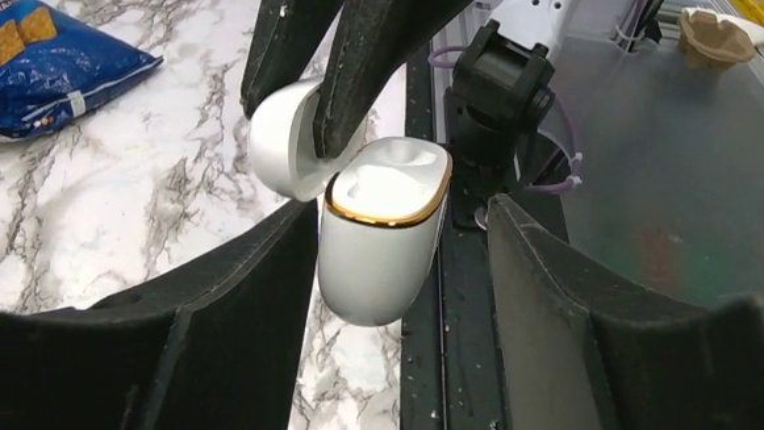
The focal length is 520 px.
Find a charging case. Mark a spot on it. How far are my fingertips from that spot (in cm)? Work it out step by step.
Where the fingertips would meet: pixel (402, 208), depth ≈ 14.9 cm
Charging case: pixel (382, 249), depth ≈ 9.4 cm
Forward = object depth - fingertip depth = 9.4 - 14.9 = -5.5 cm
Right of the fingertips ≈ -0.1 cm
Down from the fingertips ≈ 0.1 cm
Straight-line distance = √(forward² + right² + down²) = √((-5.5)² + (-0.1)² + 0.1²) = 5.5 cm
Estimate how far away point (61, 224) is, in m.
0.409
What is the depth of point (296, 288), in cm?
12.3
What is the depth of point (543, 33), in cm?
42.8
